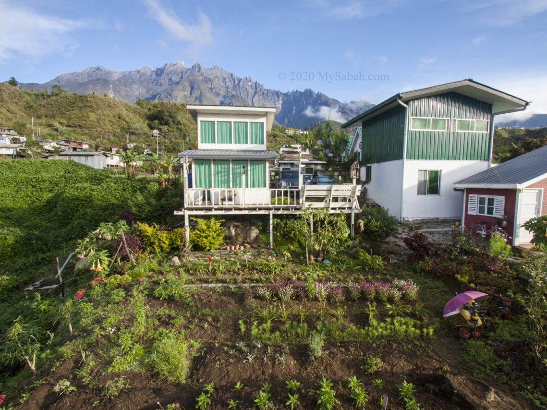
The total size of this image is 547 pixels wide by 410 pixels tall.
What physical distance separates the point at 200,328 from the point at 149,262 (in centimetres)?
439

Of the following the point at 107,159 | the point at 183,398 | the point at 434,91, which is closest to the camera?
the point at 183,398

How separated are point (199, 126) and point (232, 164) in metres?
2.90

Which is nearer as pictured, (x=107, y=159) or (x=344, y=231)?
(x=344, y=231)

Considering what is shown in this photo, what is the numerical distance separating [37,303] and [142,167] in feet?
91.2

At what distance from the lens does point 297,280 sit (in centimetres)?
801

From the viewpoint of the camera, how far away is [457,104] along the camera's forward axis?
12937 millimetres

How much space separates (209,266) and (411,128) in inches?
457

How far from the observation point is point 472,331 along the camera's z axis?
541cm

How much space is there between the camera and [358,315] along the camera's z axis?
20.1ft

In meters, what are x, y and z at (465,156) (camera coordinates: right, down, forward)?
(10.00, -2.54, 13.12)

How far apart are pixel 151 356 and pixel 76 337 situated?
2.25 metres

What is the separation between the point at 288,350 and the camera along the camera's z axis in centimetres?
483

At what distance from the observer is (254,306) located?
6575mm

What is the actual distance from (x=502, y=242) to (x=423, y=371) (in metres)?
6.38

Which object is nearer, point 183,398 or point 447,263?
point 183,398

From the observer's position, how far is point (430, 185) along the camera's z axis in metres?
13.0

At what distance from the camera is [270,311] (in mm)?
6212

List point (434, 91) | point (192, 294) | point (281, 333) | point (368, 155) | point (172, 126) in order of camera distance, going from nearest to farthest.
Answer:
point (281, 333)
point (192, 294)
point (434, 91)
point (368, 155)
point (172, 126)

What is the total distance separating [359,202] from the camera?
51.2ft

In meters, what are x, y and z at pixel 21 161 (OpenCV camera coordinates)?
(-20.24, -3.53, 20.88)

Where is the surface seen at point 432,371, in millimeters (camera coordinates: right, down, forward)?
(2706, 2839, 4290)
